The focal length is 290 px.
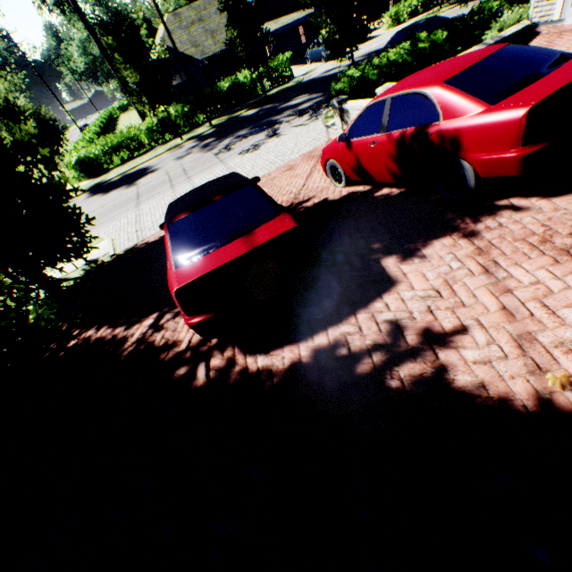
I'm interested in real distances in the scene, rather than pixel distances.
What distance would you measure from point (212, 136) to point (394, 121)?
17520 millimetres

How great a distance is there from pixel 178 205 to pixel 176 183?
36.7 feet

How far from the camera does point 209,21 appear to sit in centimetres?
2955

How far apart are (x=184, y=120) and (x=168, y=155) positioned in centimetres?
566

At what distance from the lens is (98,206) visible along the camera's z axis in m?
15.9

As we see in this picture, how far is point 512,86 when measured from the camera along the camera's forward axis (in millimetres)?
3336

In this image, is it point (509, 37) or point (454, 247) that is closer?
point (454, 247)

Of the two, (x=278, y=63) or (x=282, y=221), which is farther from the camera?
(x=278, y=63)

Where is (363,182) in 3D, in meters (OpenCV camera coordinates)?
(1.73, -2.30, 6.38)

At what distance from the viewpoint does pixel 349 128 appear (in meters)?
5.51

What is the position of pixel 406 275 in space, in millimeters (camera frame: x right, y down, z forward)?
(1487, -127, 3537)

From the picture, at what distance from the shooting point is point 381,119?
15.5 feet

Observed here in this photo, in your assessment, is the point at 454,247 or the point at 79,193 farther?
the point at 79,193

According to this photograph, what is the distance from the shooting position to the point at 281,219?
3.45 meters

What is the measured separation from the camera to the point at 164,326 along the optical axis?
4.92m

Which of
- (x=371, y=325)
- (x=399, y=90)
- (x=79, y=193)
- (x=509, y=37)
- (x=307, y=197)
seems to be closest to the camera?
(x=371, y=325)

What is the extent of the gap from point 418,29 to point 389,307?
57.2 feet

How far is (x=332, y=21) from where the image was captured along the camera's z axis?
11.7 meters

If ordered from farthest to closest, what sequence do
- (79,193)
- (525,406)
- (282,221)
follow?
(79,193) > (282,221) > (525,406)

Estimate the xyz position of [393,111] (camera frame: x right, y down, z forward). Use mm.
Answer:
(1684, -2733, 4473)

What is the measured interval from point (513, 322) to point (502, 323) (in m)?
0.08

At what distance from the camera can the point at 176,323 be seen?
483 centimetres

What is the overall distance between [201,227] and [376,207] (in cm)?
313
